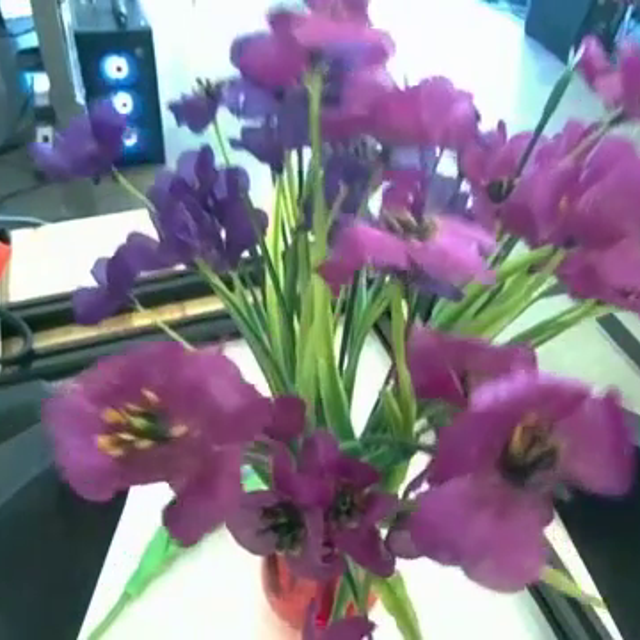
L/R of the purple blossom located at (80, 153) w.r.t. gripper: left
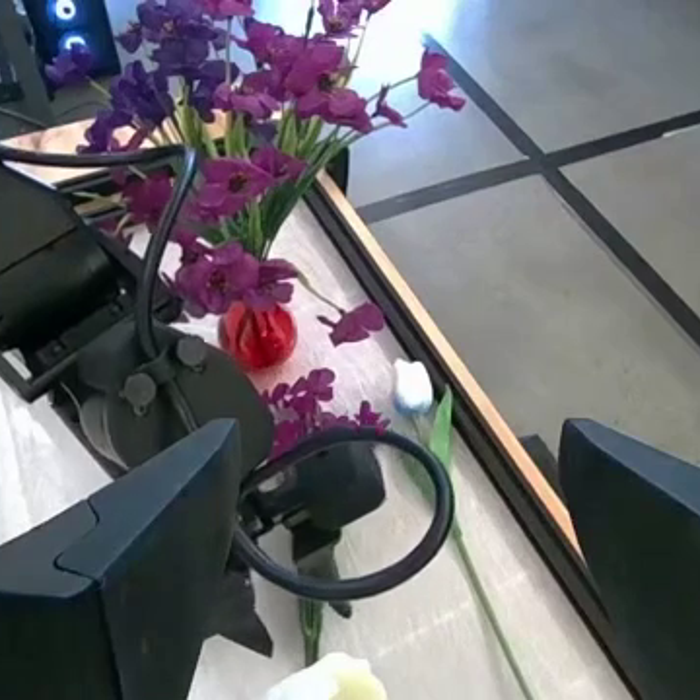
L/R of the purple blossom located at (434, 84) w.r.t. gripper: right
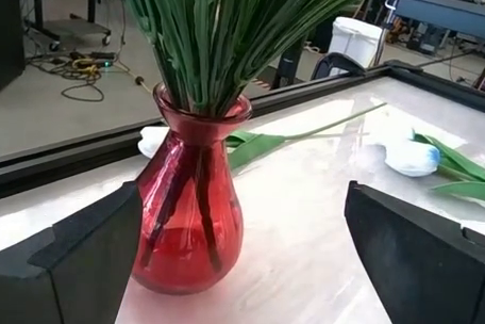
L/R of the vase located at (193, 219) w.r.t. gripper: left
